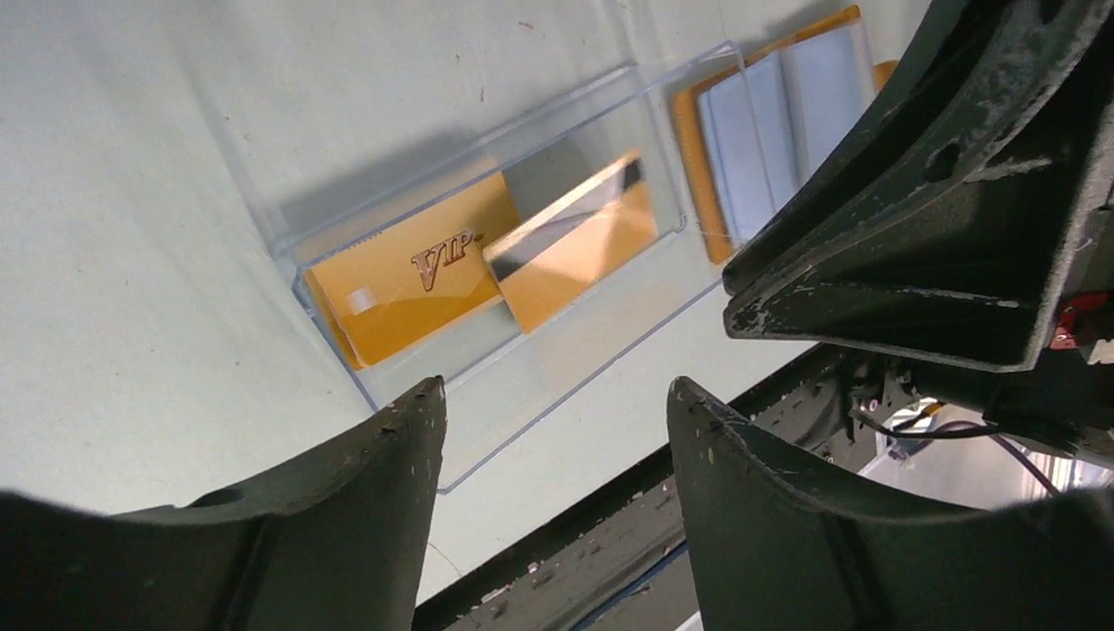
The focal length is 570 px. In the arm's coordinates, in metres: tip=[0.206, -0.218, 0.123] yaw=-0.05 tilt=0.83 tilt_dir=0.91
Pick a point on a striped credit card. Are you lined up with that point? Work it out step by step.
Striped credit card: at (586, 235)
Going straight down, the gripper lands at: (426, 316)
Gap right in the picture ≈ 0.085 m
Gap up in the picture ≈ 0.028 m
Picture right, in the arm's axes = (cos(yaw), sin(yaw)) = (cos(-0.05), sin(-0.05)) = (0.999, -0.050)
Picture up, in the arm's axes = (-sin(yaw), cos(yaw)) = (0.050, 0.999)
Move = gap right * picture right + gap up * picture up = 0.085 * (0.999, -0.050) + 0.028 * (0.050, 0.999) = (0.086, 0.024) m
Target = tip + move = (0.206, -0.218) + (0.086, 0.024) = (0.292, -0.194) m
Length of the move = sqrt(0.086^2 + 0.024^2) = 0.089 m
Lined up (within 0.02 m)? 0.089 >= 0.02, so no
